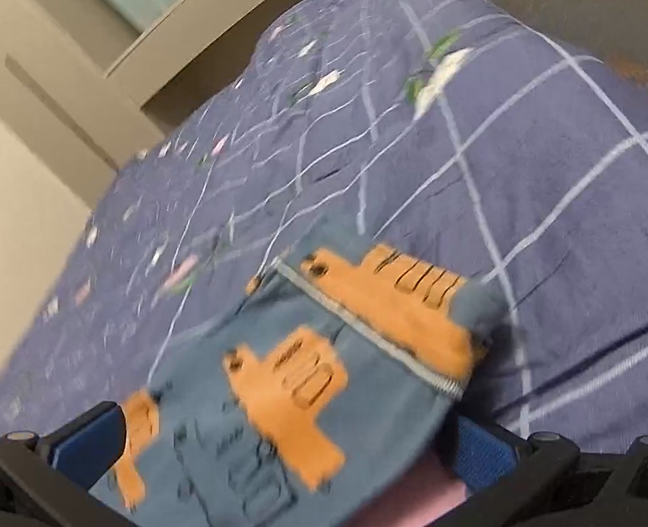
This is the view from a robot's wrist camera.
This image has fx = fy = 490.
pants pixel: (310, 380)
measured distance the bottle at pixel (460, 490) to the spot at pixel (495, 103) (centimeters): not found
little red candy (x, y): not visible
